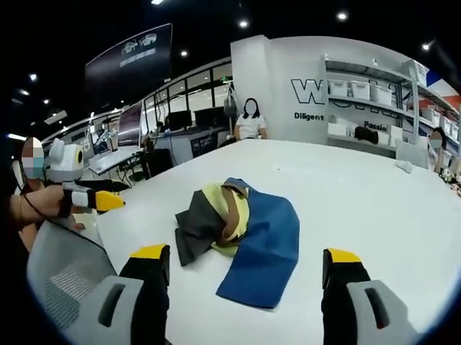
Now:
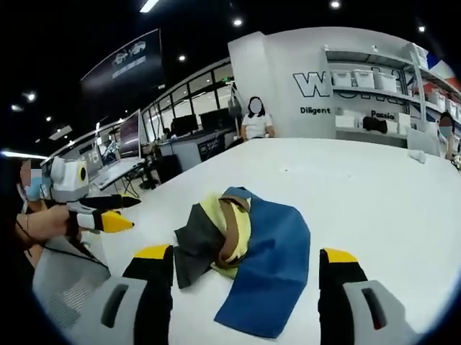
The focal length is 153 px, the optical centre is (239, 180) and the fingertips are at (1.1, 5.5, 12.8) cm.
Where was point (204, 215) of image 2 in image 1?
[206, 201]
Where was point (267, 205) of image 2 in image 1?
[262, 196]
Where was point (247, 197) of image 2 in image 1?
[246, 186]
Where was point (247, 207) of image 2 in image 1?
[246, 194]
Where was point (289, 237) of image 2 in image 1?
[281, 222]
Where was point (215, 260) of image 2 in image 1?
[216, 240]
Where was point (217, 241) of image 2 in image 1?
[218, 224]
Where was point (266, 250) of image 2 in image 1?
[261, 231]
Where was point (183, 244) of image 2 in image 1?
[184, 225]
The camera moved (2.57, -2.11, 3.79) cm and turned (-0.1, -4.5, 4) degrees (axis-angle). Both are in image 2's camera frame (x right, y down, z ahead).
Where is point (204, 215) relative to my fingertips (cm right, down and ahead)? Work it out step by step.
Same point in image 1: (206, 201)
Lens distortion: small
Without the rotation = (206, 201) rotated by (0.1, 4.5, -4) degrees = (220, 202)
Disparity in x = 220 - 204 = 16 px
Pixels from centre = 220 - 239 = -19 px
Depth = (focal length * move right - pixels from centre * move ahead) / disparity = (153 * 2.57 - (-19) * 3.79) / 16 = (393.21 - (-72.01)) / 16 = 465.22 / 16 = 29.1 cm
Right of the camera ≈ -6.8 cm
Down from the camera ≈ 7.0 cm
Offset = (right, down, depth) - fingertips = (-6.8, 7.0, 29.1) - (1.1, 5.5, 12.8) = (-7.9, 1.5, 16.3) cm
Between the fingers? no
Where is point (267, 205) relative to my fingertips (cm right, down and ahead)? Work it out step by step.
Same point in image 1: (262, 196)
Lens distortion: too large to triangulate
Depth ≈ 28.6 cm
Right of the camera ≈ 5.4 cm
Down from the camera ≈ 4.8 cm
Offset = (right, down, depth) - fingertips = (5.4, 4.8, 28.6) - (1.1, 5.5, 12.8) = (4.3, -0.7, 15.8) cm
Between the fingers? no
